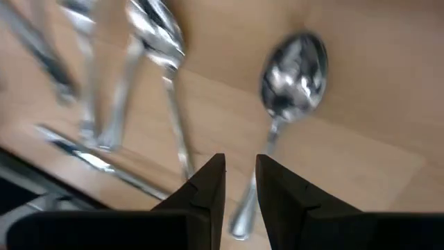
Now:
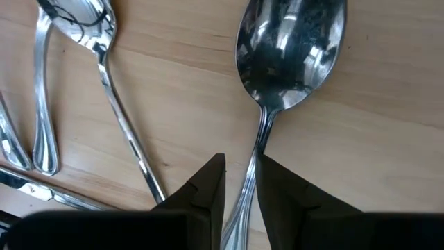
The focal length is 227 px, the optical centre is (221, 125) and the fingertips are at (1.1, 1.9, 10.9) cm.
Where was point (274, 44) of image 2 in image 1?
[283, 80]
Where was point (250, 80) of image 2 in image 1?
[267, 100]
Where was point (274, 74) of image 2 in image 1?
[282, 98]
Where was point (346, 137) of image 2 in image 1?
[330, 145]
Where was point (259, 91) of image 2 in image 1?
[271, 107]
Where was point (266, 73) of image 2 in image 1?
[277, 97]
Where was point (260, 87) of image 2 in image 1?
[272, 105]
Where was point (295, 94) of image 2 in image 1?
[296, 111]
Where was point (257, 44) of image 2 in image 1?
[273, 80]
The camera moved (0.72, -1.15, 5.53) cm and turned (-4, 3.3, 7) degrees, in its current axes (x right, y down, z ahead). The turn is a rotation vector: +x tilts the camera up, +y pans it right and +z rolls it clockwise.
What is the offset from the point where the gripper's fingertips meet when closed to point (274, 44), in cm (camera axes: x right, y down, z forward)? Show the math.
Same point in image 1: (283, 80)
Lens distortion: small, but the point shifts too little to triangulate reliably
Estimated depth ≈ 9.0 cm
Right of the camera = (x − centre x) × depth / focal length = (274 − 221) × 9.0 / 227 = 2.1 cm
Down from the camera = (y − centre y) × depth / focal length = (44 − 125) × 9.0 / 227 = -3.2 cm
Offset = (right, down, depth) − fingertips = (2.1, -3.2, 9.0) − (1.1, 1.9, 10.9) = (1.0, -5.1, -1.9) cm
Is that point where the fingertips would close? no
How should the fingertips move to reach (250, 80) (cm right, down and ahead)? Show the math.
Same point in image 1: (267, 100)
Lens distortion: small
Without the rotation = (267, 100) rotated by (4, -3.3, -7) degrees = (250, 80)
Parallax in x = 250 − 250 = 0 px, too small to triangulate
Estimated depth ≈ 10.0 cm
Right of the camera = (x − centre x) × depth / focal length = (250 − 221) × 10.0 / 227 = 1.3 cm
Down from the camera = (y − centre y) × depth / focal length = (80 − 125) × 10.0 / 227 = -2.0 cm
Offset = (right, down, depth) − fingertips = (1.3, -2.0, 10.0) − (1.1, 1.9, 10.9) = (0.2, -3.9, -0.9) cm
Is that point where the fingertips would close? no
